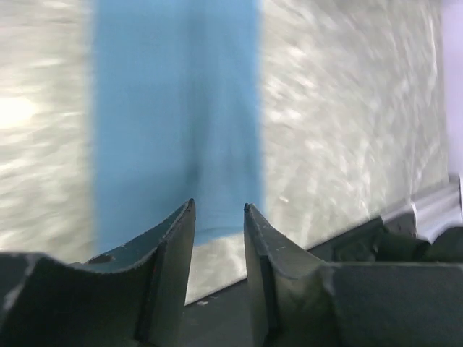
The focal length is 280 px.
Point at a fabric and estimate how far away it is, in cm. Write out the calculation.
Pixel: (176, 136)
Edges: (94, 125), (258, 121)
Size in pixels = √((258 - 94)² + (125 - 121)²) = 164 px
Physical size ≈ 16.7 cm
Distance from the camera = focal length × physical size / size in pixels = 280 × 16.7 / 164 = 28.5 cm
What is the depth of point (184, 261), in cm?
11.9
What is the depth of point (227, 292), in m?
0.310
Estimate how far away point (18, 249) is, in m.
0.214
